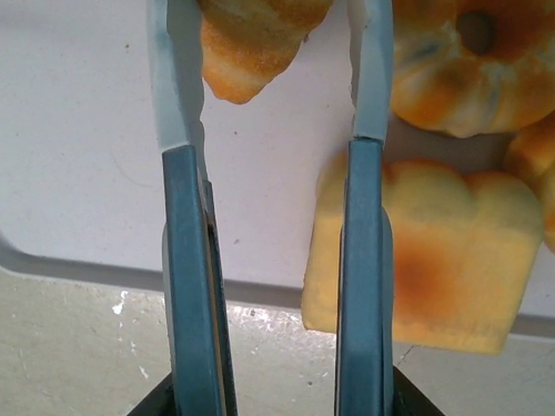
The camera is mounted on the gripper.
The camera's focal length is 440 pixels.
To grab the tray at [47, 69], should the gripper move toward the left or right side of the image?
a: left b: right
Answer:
a
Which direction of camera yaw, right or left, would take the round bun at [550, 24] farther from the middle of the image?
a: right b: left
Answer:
b
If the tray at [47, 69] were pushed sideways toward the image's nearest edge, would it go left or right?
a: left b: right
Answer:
a
